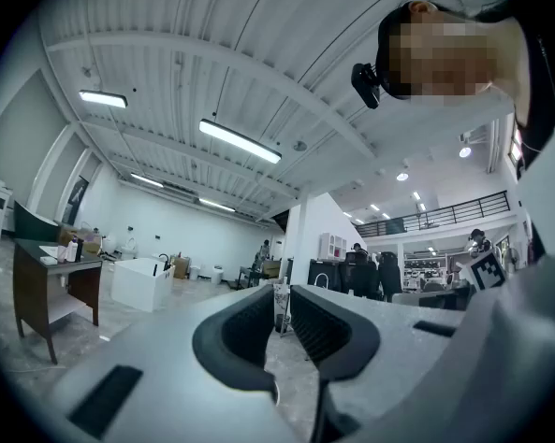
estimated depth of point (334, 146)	1.77 m
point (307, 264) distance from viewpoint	2.44 m
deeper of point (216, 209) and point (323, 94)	Point (216, 209)
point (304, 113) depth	1.39 m
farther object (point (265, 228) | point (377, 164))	Point (265, 228)
